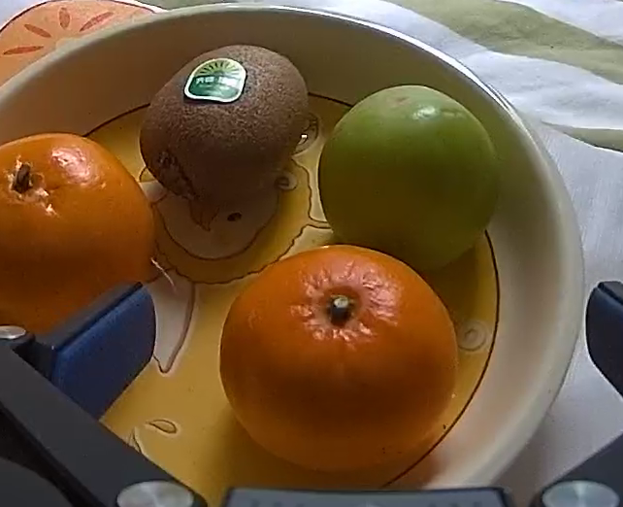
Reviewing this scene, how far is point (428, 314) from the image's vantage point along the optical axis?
170mm

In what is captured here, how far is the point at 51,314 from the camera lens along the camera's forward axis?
18.4 centimetres

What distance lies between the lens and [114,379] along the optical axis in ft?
0.383

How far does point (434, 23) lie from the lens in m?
0.593

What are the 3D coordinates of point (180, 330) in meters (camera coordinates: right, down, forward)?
(-0.039, 0.024, 0.216)

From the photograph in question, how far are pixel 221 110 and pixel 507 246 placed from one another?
0.317ft

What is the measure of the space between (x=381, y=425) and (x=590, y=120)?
1.393 ft

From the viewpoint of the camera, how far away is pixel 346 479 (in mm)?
185

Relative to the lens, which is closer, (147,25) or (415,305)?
(415,305)

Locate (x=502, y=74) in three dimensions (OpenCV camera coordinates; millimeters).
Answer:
(154, -143, 558)

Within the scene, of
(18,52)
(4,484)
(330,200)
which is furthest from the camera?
(18,52)

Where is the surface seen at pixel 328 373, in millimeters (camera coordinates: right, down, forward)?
(4, 27, 162)

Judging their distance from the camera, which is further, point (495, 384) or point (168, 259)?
point (168, 259)

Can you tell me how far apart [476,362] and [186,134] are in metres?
0.109

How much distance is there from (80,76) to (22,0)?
11.3cm

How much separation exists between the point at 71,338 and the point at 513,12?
59.2 centimetres

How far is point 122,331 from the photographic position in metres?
0.120

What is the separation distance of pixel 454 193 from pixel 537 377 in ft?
0.186

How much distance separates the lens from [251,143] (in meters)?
0.217

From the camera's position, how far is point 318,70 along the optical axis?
10.35 inches

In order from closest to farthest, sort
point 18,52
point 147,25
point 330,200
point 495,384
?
point 495,384, point 330,200, point 147,25, point 18,52

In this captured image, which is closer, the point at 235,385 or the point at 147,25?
the point at 235,385

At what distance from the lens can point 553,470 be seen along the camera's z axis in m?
0.193
